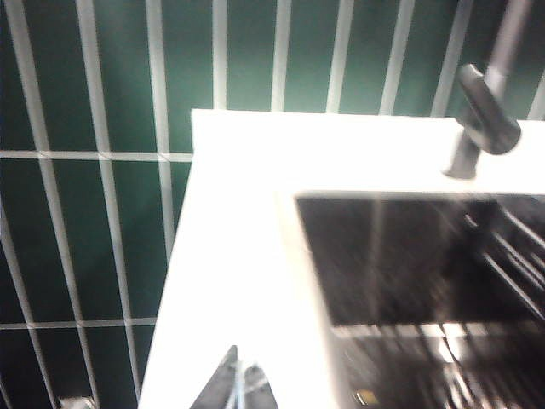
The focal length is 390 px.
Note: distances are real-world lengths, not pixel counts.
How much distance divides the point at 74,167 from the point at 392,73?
0.45 m

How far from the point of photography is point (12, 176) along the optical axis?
52.8cm

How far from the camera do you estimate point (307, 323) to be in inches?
9.69

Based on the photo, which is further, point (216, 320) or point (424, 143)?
point (424, 143)

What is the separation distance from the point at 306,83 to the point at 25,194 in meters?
0.42

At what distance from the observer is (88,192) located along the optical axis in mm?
550

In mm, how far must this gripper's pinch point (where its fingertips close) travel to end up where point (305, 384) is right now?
127

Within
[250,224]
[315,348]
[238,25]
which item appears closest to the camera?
[315,348]

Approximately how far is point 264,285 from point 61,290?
1.594 ft

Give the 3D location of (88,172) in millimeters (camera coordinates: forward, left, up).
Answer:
(537, 264, 46)

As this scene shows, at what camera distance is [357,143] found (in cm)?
55.0

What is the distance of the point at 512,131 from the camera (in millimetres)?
419

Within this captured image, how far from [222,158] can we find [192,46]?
0.14 metres

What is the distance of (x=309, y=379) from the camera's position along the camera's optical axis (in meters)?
0.21

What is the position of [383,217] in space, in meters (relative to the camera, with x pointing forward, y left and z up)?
(0.452, -0.121, -0.014)

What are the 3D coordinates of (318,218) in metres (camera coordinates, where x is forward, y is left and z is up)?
(0.442, -0.045, -0.015)

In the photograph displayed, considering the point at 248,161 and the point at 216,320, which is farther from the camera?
the point at 248,161

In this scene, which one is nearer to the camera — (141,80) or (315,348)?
(315,348)

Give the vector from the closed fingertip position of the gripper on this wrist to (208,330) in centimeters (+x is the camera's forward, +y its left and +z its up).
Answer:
(14.2, 3.5, -3.8)

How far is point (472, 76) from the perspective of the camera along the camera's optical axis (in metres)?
0.39

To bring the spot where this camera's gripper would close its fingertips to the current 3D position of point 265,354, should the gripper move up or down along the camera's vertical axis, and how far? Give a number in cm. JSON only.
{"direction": "down", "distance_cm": 4.8}

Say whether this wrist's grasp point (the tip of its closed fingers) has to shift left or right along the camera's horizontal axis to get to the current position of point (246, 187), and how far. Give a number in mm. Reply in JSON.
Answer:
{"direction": "left", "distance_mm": 27}

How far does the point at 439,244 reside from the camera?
0.48 metres

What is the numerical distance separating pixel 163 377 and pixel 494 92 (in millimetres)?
459

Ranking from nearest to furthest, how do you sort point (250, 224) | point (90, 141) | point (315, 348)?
point (315, 348)
point (250, 224)
point (90, 141)

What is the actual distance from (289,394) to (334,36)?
1.421 feet

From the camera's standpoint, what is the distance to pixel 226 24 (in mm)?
474
